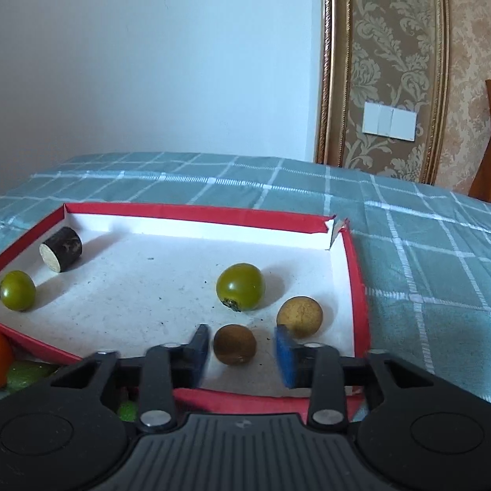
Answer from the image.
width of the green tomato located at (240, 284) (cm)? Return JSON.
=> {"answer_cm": 3.4}
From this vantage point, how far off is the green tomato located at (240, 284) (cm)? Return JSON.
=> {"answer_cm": 20.0}
